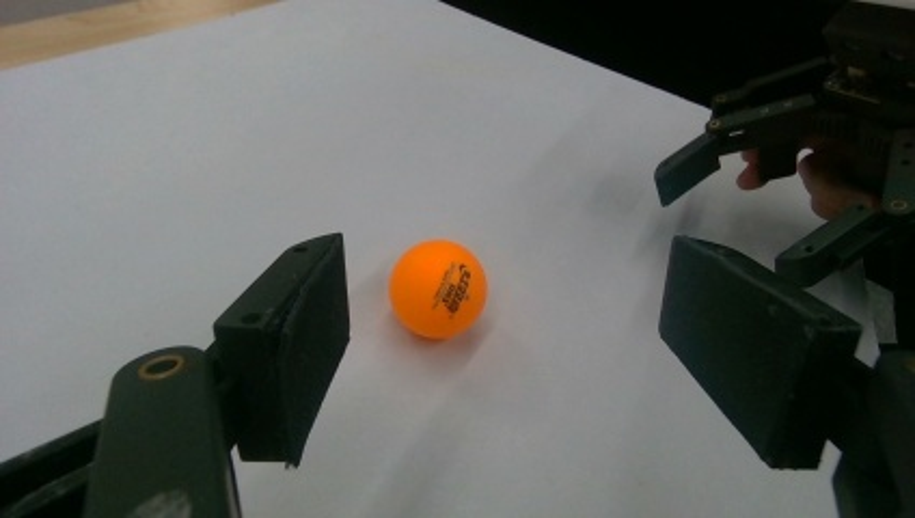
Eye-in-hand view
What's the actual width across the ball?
Around 3.8 centimetres
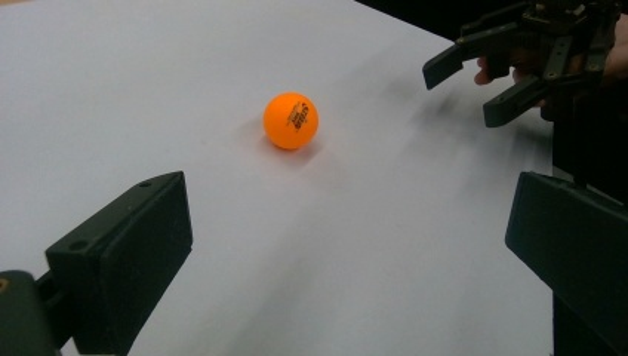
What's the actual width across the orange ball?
Around 3.7 centimetres
